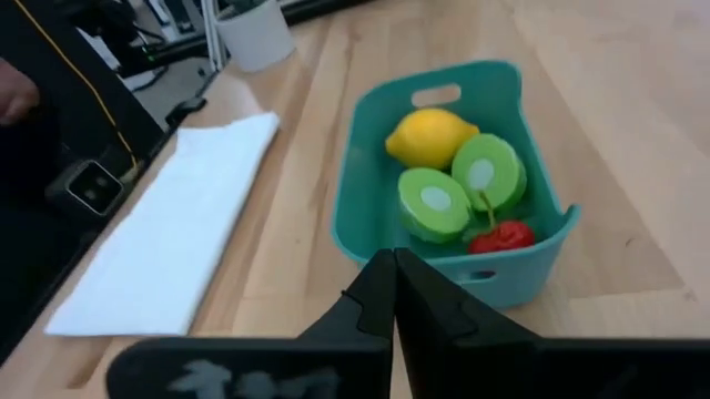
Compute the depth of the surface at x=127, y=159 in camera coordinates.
About 209.3 centimeters.
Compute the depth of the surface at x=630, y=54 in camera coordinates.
About 29.2 centimeters.
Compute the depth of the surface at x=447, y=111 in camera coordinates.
About 23.9 centimeters.
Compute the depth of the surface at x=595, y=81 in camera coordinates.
About 28.3 centimeters.
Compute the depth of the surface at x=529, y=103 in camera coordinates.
About 28.8 centimeters.
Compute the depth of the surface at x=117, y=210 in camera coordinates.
About 35.1 centimeters.
